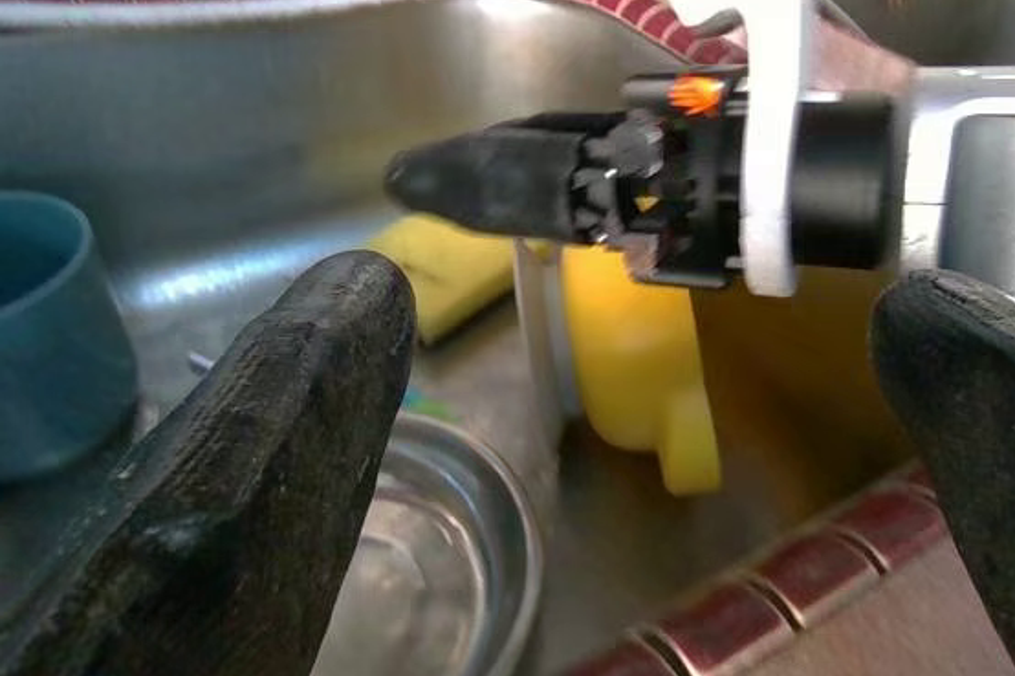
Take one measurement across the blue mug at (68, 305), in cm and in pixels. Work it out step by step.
Actual size: about 10.2 cm
Edges: (68, 204), (68, 460)
Size in the image = 460 - 204 = 256 px
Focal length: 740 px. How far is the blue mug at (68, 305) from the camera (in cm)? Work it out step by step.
Distance = focal length * actual size / size in the image = 740 * 10.2 / 256 = 29.5 cm
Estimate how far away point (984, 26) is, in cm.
63.4
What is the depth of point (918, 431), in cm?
9.0
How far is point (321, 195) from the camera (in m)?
0.398
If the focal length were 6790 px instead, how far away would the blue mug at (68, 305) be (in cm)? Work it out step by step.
Distance = focal length * actual size / size in the image = 6790 * 10.2 / 256 = 270.5 cm
